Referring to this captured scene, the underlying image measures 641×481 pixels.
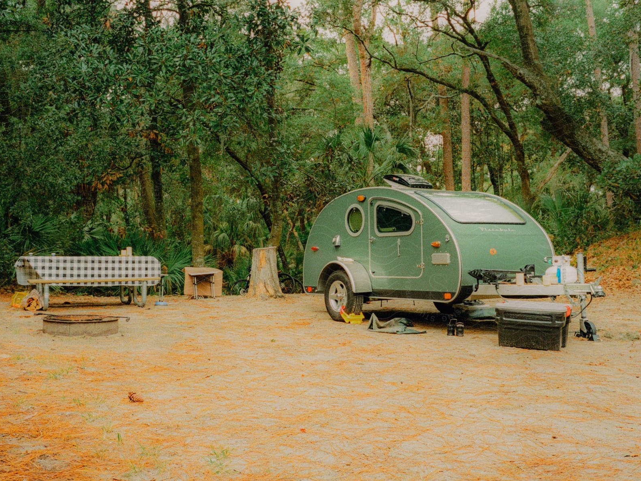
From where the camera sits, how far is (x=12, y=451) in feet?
10.8

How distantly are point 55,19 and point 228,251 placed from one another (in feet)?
26.4

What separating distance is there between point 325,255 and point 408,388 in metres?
5.16

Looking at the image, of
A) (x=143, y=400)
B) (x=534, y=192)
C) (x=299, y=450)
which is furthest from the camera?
(x=534, y=192)

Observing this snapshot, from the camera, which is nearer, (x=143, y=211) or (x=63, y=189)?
(x=63, y=189)

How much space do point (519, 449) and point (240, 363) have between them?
3164 mm

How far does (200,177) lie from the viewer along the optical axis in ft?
47.2

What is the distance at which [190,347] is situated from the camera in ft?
22.5

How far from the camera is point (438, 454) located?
3.42 metres

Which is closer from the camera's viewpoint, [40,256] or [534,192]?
[40,256]

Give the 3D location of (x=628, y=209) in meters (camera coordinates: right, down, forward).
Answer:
(8.32, -0.83, 16.02)

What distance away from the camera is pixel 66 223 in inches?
522

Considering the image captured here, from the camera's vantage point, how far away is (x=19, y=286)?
43.3ft

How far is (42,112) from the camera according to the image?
13604 millimetres

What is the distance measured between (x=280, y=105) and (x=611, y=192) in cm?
960

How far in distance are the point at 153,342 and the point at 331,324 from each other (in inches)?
113

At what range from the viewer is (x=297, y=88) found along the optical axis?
73.7 ft

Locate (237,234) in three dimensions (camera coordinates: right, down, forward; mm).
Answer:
(-2637, -197, 18608)

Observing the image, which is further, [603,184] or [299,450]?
[603,184]

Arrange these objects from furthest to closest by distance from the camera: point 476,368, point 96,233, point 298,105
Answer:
1. point 298,105
2. point 96,233
3. point 476,368

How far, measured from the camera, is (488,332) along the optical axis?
8297 mm

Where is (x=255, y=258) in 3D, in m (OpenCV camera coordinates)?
(-1.42, 0.38, 12.86)

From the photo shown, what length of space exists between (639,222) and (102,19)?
1432cm
